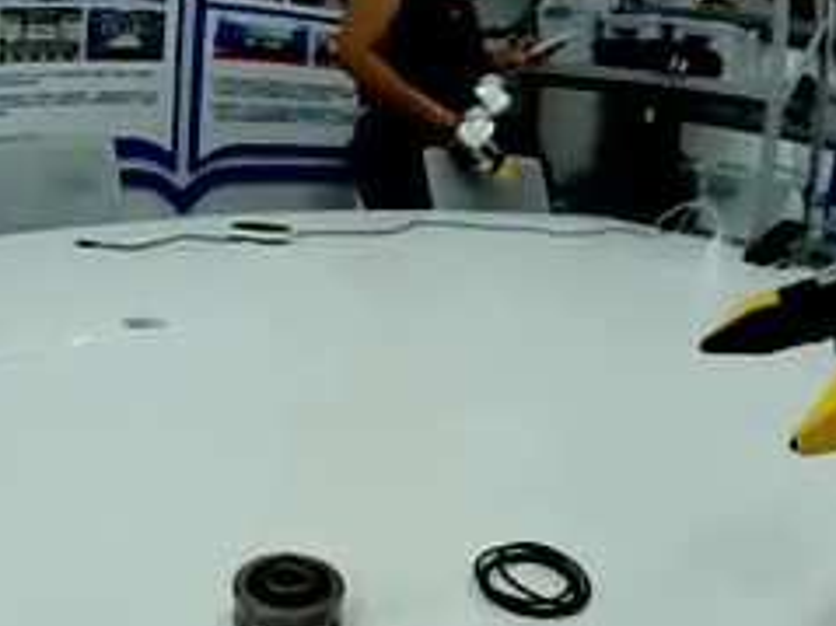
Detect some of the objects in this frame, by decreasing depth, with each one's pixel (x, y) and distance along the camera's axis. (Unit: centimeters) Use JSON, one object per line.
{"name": "white storage box", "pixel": [736, 47], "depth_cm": 201.9}
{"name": "gray chair", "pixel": [522, 187], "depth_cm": 168.7}
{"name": "black rubber ring", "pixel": [491, 571], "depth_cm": 31.5}

